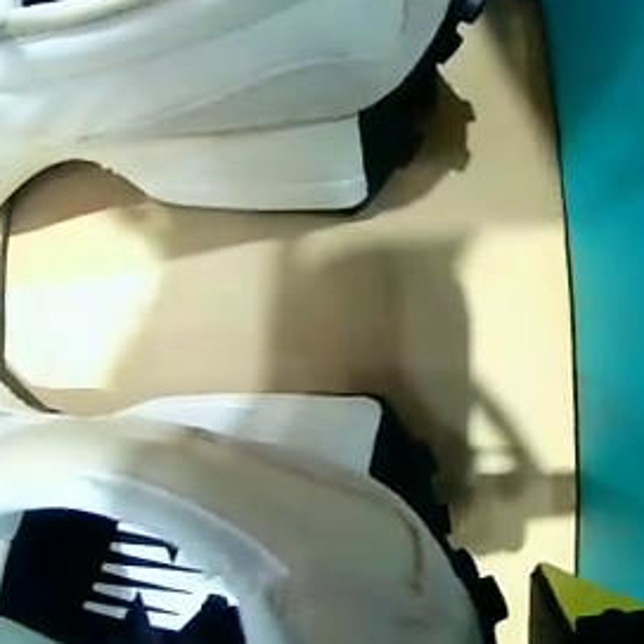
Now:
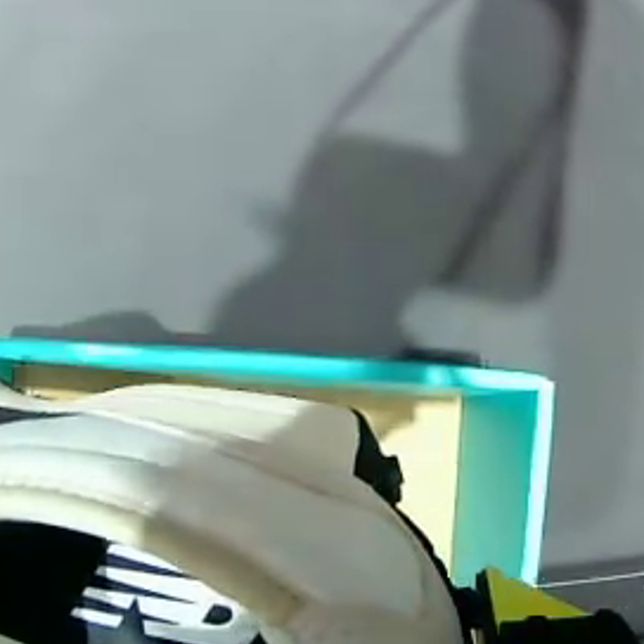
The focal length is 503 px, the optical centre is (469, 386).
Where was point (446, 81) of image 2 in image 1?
out of view
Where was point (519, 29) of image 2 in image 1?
out of view
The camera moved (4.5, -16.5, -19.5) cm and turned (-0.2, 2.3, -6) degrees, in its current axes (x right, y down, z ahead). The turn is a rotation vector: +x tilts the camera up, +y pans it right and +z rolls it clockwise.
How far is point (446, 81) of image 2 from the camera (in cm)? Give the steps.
In image 1: out of view, so can't triangulate
Depth by eye ≈ 34.7 cm
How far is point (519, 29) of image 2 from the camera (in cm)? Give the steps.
In image 1: out of view, so can't triangulate
Depth by eye ≈ 36.0 cm
